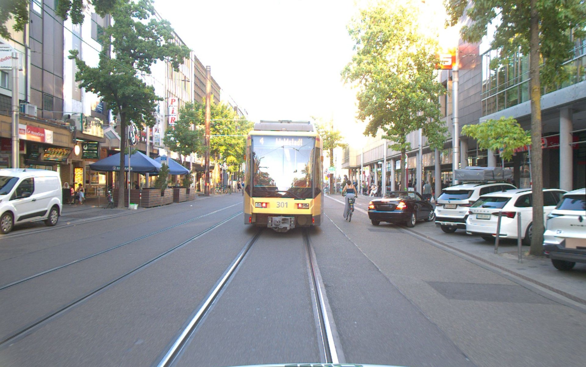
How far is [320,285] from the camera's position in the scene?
24.4 feet

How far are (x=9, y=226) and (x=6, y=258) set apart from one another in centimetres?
532

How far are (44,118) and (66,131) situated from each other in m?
3.84

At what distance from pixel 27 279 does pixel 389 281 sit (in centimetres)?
582

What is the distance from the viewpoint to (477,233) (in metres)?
13.5

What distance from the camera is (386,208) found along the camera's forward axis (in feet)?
61.8

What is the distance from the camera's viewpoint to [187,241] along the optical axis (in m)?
13.0

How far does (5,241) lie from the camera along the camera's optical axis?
1273 cm

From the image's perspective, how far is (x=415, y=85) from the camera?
25459 millimetres

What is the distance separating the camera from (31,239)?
13.2 m

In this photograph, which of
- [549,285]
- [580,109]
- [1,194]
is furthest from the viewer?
[580,109]

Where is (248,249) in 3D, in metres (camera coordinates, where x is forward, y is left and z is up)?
(11.54, 1.16, -1.54)

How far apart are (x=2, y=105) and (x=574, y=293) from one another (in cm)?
2422

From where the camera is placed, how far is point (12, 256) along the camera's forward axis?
10.1m

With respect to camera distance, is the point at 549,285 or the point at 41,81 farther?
the point at 41,81

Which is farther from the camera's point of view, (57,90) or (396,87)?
(57,90)

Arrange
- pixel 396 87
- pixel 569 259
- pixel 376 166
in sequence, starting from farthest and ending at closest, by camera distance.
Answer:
1. pixel 376 166
2. pixel 396 87
3. pixel 569 259

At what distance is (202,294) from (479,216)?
30.7ft

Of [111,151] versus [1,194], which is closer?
[1,194]

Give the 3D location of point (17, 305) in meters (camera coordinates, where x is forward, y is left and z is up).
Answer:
(6.21, 3.53, -1.50)

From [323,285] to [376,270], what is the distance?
1777mm

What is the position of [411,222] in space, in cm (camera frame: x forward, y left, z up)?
(1907, -439, -153)

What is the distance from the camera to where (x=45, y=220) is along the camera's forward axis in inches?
658
